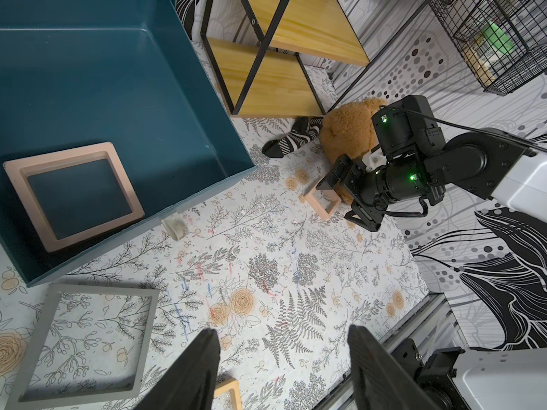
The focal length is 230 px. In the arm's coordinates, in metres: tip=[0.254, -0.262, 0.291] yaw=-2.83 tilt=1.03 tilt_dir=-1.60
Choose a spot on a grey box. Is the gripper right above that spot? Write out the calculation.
Grey box: at (99, 290)
Where the gripper would land: (178, 331)
Gap right in the image ≈ -0.100 m
Gap up in the image ≈ 0.042 m
Image right, in the arm's axes = (cos(yaw), sin(yaw)) = (cos(-2.83), sin(-2.83)) = (-0.952, -0.307)
Image up, in the arm's axes = (-sin(yaw), cos(yaw)) = (0.307, -0.952)
Move = gap right × image right + gap up × image up = -0.100 × (-0.952, -0.307) + 0.042 × (0.307, -0.952) = (0.108, -0.009) m
Target = tip + move = (0.254, -0.262) + (0.108, -0.009) = (0.362, -0.271) m
Length of the move = √(0.108² + (-0.009)²) = 0.108 m
Lined up (within 0.02 m)? 0.108 ≥ 0.02, so no
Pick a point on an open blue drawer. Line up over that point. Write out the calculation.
Open blue drawer: at (174, 106)
Where the gripper would land: (178, 331)
Gap right in the image ≈ -0.066 m
Gap up in the image ≈ 0.209 m
Image right, in the arm's axes = (cos(yaw), sin(yaw)) = (cos(-2.83), sin(-2.83)) = (-0.952, -0.307)
Image up, in the arm's axes = (-sin(yaw), cos(yaw)) = (0.307, -0.952)
Move = gap right × image right + gap up × image up = -0.066 × (-0.952, -0.307) + 0.209 × (0.307, -0.952) = (0.127, -0.179) m
Target = tip + move = (0.254, -0.262) + (0.127, -0.179) = (0.381, -0.441) m
Length of the move = √(0.127² + (-0.179)²) = 0.219 m
Lined up before moving (within 0.02 m)? 0.219 ≥ 0.02, so no
